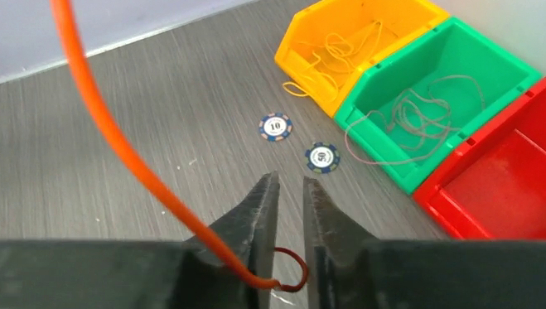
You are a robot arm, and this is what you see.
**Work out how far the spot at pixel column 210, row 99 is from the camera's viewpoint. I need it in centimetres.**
47.7 centimetres.

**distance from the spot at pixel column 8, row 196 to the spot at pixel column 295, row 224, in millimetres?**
338 millimetres.

